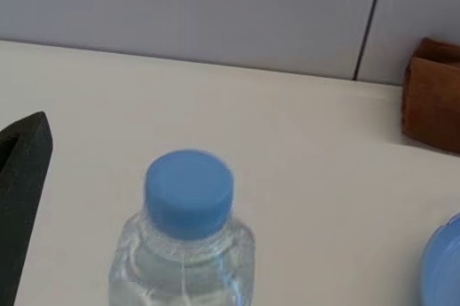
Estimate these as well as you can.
If a level laser beam moves upward across the image from its bottom, which of the bottle at x=181, y=277 or the blue cap at x=189, y=181 does it cross first?
=> the bottle
Using top-left origin pixel coordinates, which of the bottle at x=181, y=277 or the blue cap at x=189, y=181 has the maximum vertical coordinate?
=> the bottle
